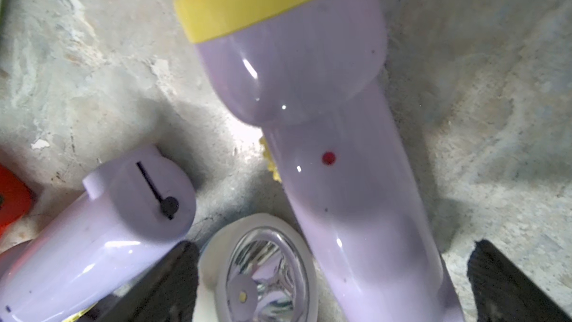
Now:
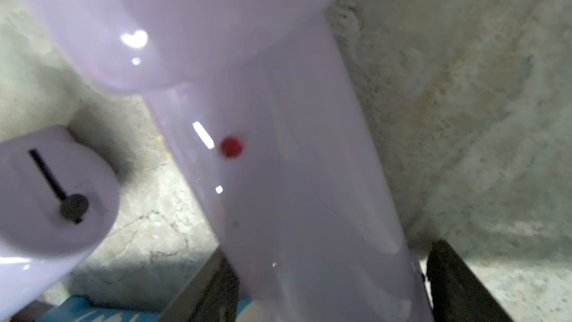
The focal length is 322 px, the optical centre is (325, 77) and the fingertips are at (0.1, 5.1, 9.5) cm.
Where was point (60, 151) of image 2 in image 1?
[156, 163]
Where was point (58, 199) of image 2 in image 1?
[157, 200]
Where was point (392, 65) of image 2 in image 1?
[411, 103]
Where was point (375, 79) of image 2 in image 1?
[399, 113]
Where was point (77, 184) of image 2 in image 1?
[168, 189]
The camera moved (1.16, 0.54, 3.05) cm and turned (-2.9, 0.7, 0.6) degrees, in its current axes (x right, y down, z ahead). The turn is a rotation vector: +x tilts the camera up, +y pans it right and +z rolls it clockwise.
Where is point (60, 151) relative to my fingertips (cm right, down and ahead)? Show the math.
Match in image 1: (156, 163)
Lens distortion: small
Without the rotation = (156, 163) rotated by (2.9, -0.7, -0.6) degrees = (154, 148)
Disparity in x = 154 - 60 = 94 px
Pixels from centre = 154 - 325 = -171 px
Depth = (focal length * move right - pixels from centre * move ahead) / disparity = (322 * 1.16 - (-171) * 3.05) / 94 = (373.52 - (-521.55)) / 94 = 895.07 / 94 = 9.5 cm
Right of the camera = (x - centre x) * depth / focal length = (60 - 325) * 9.5 / 322 = -7.8 cm
Down from the camera = (y - centre y) * depth / focal length = (151 - 77) * 9.5 / 322 = 2.2 cm
From the fingertips = (right, down, depth) - fingertips = (-7.8, 2.2, 9.5) - (0.1, 5.1, 9.5) = (-7.9, -2.9, 0.0) cm
If I closed now, would that point be between the fingertips? no
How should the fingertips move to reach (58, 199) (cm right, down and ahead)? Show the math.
Match in image 1: (157, 200)
Lens distortion: small
Without the rotation = (157, 200) rotated by (2.9, -0.7, -0.6) degrees = (156, 184)
Disparity in x = 156 - 58 = 98 px
Pixels from centre = 156 - 325 = -169 px
Depth = (focal length * move right - pixels from centre * move ahead) / disparity = (322 * 1.16 - (-169) * 3.05) / 98 = (373.52 - (-515.45)) / 98 = 888.97 / 98 = 9.1 cm
Right of the camera ~ -7.6 cm
Down from the camera ~ 3.2 cm
From the fingertips = (right, down, depth) - fingertips = (-7.6, 3.2, 9.1) - (0.1, 5.1, 9.5) = (-7.7, -1.9, -0.4) cm
If I closed now, would that point be between the fingertips? no
